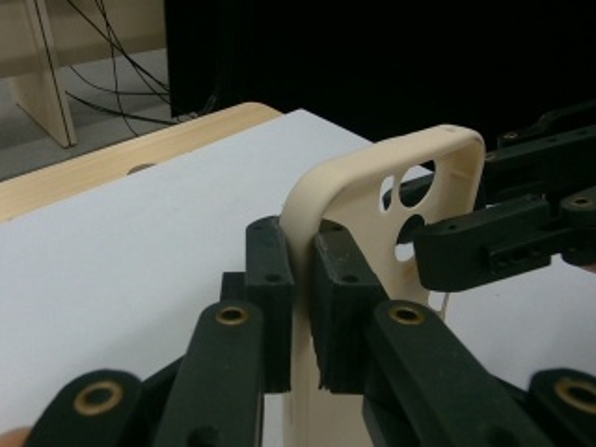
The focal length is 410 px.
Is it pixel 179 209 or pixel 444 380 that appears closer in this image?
pixel 444 380

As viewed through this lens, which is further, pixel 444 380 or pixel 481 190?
pixel 481 190

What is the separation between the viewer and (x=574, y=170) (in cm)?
17.2

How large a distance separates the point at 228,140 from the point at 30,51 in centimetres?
131.9

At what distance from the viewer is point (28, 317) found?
10.70 inches

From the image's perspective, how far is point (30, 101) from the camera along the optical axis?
167.8 centimetres

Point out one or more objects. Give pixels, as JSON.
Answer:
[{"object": "case", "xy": [386, 187]}]

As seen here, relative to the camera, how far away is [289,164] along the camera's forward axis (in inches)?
18.40

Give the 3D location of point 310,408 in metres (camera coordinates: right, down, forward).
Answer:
(0.003, 0.053, 0.115)

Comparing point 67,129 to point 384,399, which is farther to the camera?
point 67,129

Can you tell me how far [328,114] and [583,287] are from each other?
38.52 inches

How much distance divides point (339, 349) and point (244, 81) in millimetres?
1468

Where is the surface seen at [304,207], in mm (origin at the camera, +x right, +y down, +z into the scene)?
(1, -4, 97)

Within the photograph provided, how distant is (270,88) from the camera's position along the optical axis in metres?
1.388

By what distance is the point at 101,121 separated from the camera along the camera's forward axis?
1.789 meters

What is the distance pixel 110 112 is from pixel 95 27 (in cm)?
49.2

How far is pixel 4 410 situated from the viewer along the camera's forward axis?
0.222 metres

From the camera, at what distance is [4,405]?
224mm
